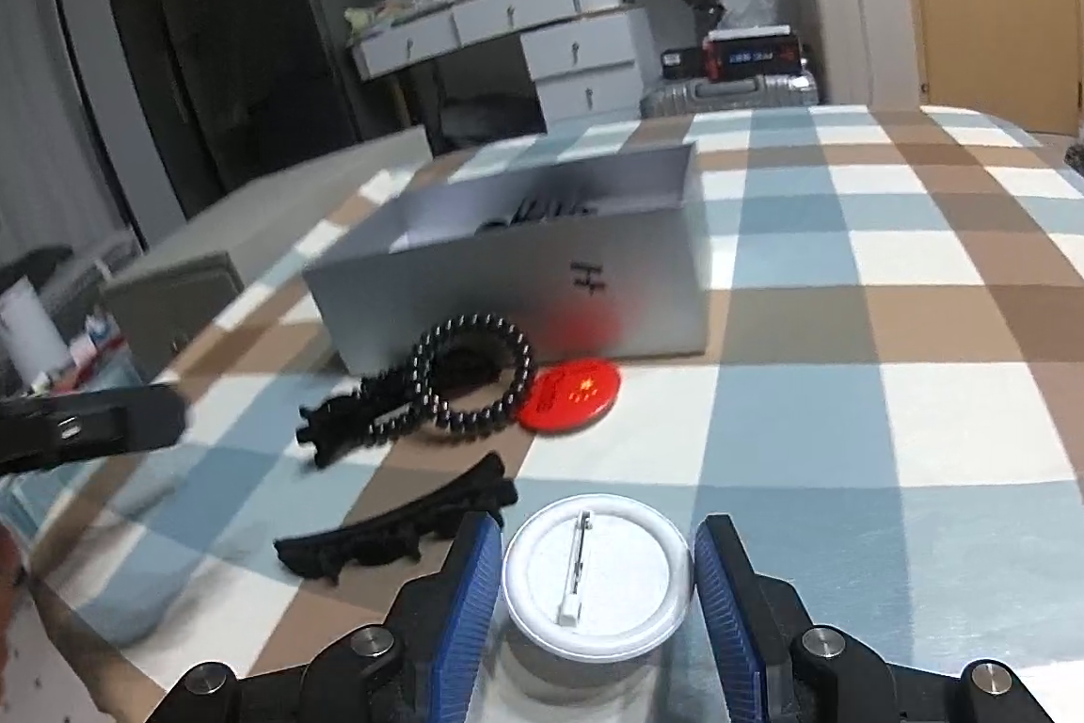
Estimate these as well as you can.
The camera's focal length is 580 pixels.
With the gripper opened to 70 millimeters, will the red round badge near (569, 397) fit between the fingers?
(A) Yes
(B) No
(A)
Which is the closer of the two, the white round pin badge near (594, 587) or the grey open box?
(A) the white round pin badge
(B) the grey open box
(A)
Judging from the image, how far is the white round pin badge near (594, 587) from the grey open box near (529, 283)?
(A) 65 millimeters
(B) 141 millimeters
(B)
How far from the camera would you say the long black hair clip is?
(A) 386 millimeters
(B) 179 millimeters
(B)
